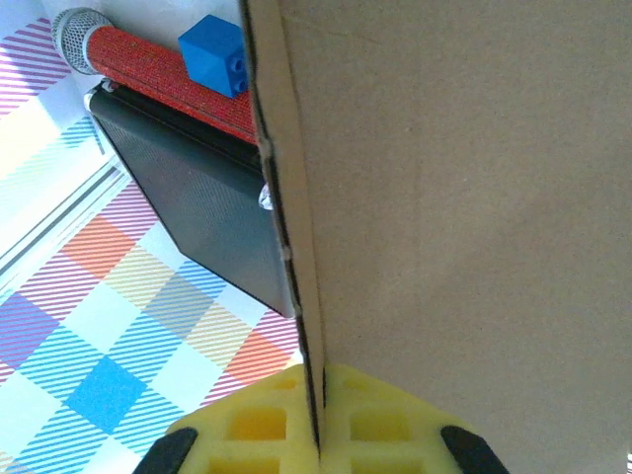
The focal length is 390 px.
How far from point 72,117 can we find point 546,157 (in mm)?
599

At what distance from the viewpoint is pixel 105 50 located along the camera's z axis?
0.300 m

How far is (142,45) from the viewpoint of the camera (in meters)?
0.297

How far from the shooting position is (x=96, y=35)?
0.303m

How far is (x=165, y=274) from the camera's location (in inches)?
27.42

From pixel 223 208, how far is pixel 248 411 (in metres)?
0.280

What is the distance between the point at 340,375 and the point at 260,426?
0.020m

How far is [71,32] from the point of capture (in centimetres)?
30.3

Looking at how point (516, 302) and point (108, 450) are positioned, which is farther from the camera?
point (108, 450)

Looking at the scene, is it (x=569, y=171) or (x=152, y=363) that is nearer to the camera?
(x=569, y=171)

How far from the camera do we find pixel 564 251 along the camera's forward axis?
0.400ft

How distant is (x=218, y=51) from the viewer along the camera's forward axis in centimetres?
24.3

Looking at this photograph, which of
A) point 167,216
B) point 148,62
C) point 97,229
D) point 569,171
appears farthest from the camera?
point 97,229

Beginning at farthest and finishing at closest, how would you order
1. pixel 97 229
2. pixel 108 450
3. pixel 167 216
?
pixel 97 229
pixel 108 450
pixel 167 216

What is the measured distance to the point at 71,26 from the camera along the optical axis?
303mm

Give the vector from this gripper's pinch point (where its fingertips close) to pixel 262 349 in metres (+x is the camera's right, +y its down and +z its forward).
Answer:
(-0.091, 0.166, 0.613)

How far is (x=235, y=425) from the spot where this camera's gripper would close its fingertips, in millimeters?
29

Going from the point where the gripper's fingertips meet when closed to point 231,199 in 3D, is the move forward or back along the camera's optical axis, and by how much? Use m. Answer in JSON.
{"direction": "forward", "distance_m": 0.220}

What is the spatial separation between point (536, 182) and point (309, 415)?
0.090 m

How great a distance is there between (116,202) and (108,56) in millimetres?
460

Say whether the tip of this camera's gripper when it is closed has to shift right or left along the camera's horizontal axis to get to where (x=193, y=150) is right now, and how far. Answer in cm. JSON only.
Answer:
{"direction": "left", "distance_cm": 9.2}

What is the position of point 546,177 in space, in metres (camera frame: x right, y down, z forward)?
(0.066, -0.017, 0.109)

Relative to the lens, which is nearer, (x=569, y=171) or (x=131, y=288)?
(x=569, y=171)

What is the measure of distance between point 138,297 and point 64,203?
7.96 inches

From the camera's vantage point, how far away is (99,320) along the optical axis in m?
0.644

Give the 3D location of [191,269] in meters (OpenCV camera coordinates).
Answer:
(-0.221, 0.056, 0.711)

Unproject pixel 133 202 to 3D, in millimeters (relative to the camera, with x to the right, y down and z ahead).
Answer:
(-329, -66, 716)
